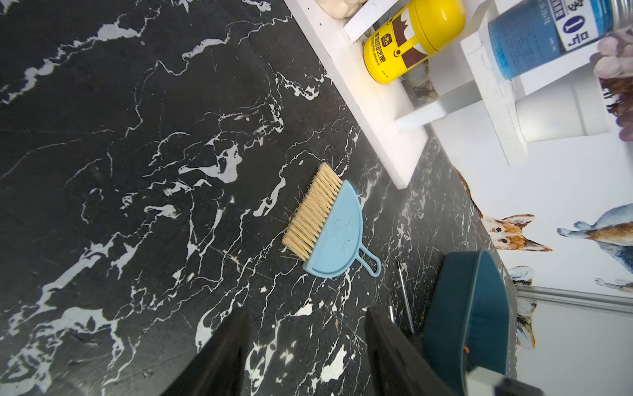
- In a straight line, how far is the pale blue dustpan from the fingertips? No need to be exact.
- 183 millimetres.
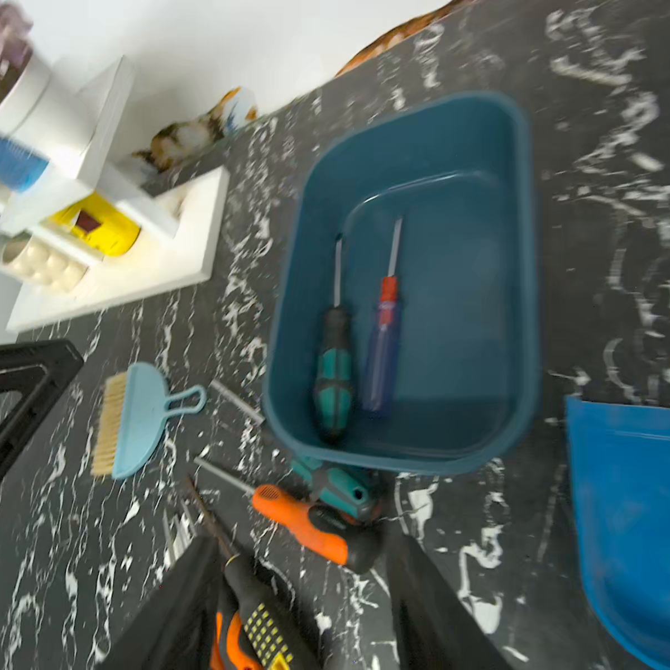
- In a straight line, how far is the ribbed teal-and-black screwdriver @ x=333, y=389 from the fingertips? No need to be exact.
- 181 millimetres.
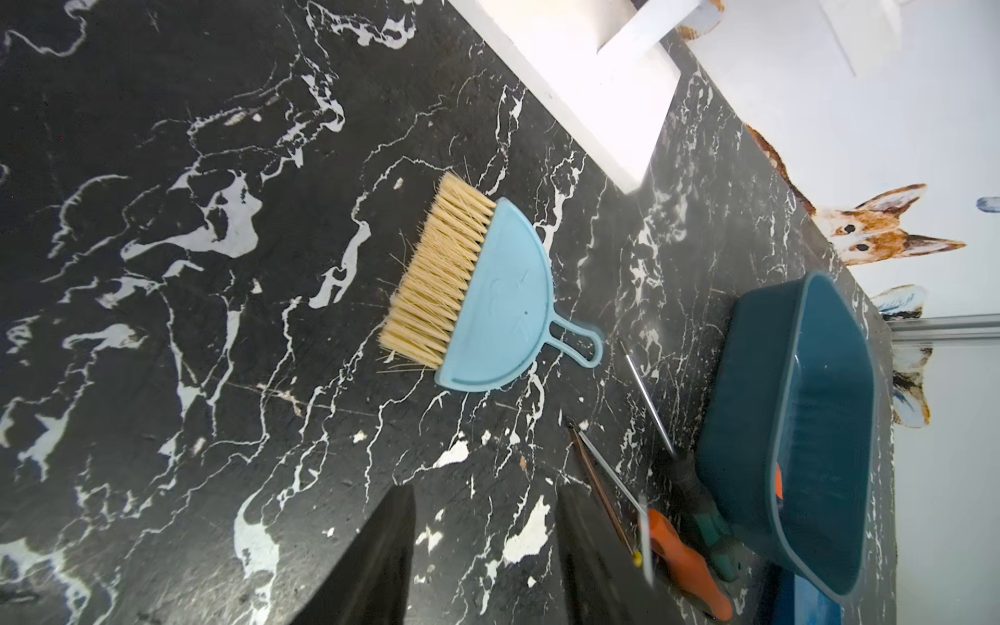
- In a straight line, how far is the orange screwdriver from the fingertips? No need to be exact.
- 259 millimetres.
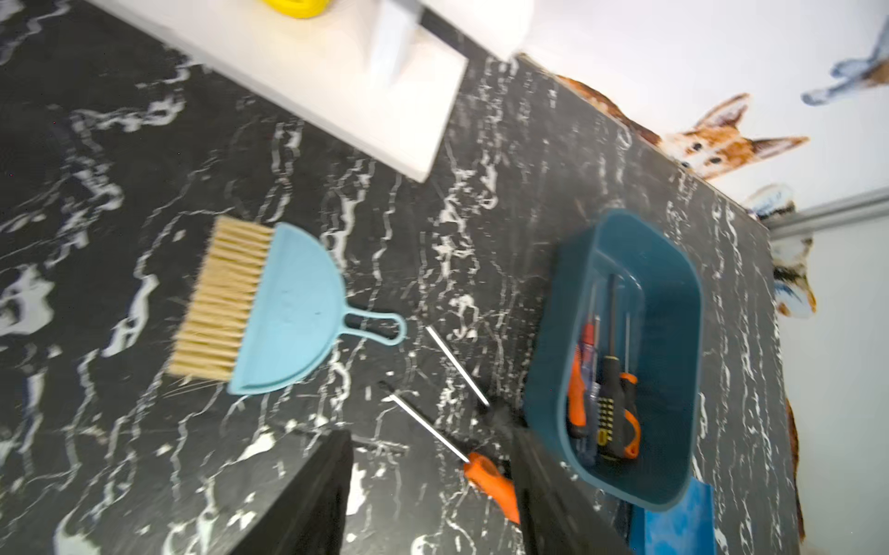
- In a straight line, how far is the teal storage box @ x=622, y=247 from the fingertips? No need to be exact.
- 353 millimetres.
